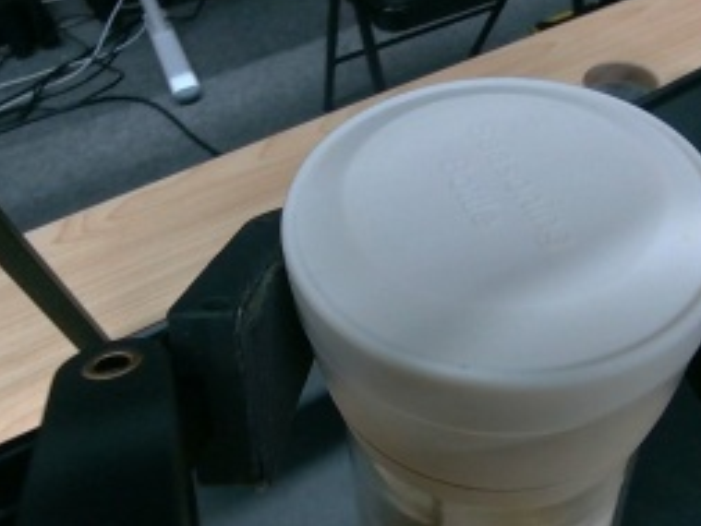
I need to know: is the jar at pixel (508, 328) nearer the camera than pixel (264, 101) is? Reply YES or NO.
YES
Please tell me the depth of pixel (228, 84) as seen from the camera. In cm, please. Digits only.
194.7
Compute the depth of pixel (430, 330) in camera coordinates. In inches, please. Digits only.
2.5
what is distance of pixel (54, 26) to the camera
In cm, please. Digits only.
226.6
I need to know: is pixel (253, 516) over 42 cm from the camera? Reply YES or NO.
NO
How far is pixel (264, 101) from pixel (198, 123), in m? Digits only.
0.201
